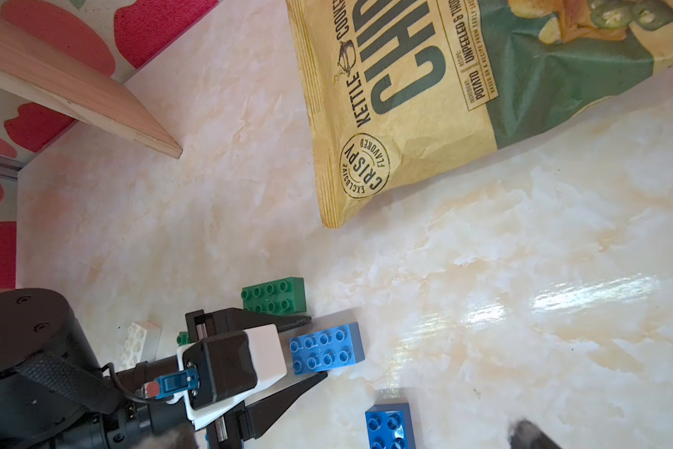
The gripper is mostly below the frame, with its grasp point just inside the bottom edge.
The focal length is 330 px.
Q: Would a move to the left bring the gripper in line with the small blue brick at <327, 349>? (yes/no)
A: Yes.
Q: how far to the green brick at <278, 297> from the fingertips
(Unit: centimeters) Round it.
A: My estimate: 23 centimeters.
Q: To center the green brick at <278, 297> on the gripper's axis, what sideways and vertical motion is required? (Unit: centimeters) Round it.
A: The in-plane displacement from the gripper axis to the green brick at <278, 297> amounts to 7 centimeters to the left and 8 centimeters down.
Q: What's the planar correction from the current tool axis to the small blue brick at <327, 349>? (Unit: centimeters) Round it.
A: You'd move 2 centimeters to the left and 10 centimeters down.
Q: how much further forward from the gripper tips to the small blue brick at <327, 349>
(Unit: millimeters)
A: 149 millimeters more.
